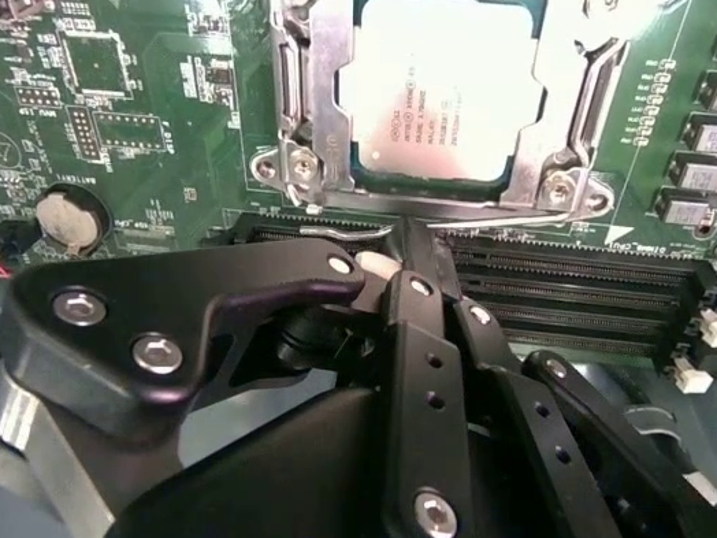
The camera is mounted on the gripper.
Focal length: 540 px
More than 9 centimetres between the camera and point [8, 175]? Yes or no?
Answer: Yes
Could you check which is nearer to the camera, point [49, 322] or point [636, 3]?
Answer: Point [49, 322]
Roughly how far is point [636, 3] from point [8, 175] in the actual scene?
Answer: About 18.8 centimetres
From the camera, how far is point [415, 233]?
Answer: About 14.9 centimetres
how far point [415, 233] from point [21, 195]
Answer: About 13.2 centimetres
Looking at this photo, what's the depth of point [708, 92]?
Answer: About 12.7 centimetres
Which has more distance from the camera: point [290, 429] or point [21, 195]?
Answer: Point [21, 195]
